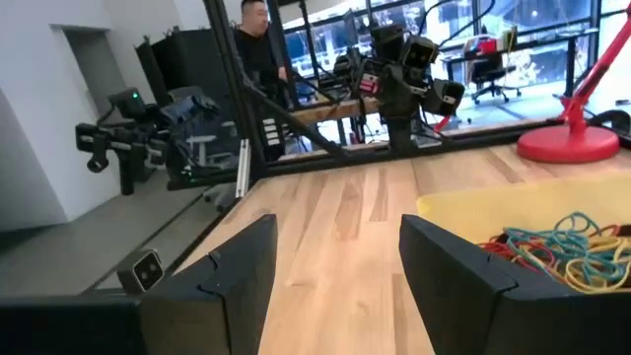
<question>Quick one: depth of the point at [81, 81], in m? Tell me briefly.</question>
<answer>Estimated at 3.60 m.</answer>
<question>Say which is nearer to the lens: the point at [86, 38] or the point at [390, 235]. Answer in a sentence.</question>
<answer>That would be the point at [390, 235].</answer>
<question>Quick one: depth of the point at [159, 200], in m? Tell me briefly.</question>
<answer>Looks like 3.44 m.</answer>
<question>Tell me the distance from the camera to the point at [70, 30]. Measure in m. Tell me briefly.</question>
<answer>3.62 m or so.</answer>
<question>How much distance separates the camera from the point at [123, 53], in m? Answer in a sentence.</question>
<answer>Its depth is about 3.94 m.</answer>
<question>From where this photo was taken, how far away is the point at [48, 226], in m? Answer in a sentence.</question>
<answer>The point at [48, 226] sits about 3.39 m away.</answer>
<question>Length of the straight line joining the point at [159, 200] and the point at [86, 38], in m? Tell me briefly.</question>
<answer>Estimated: 2.20 m.</answer>
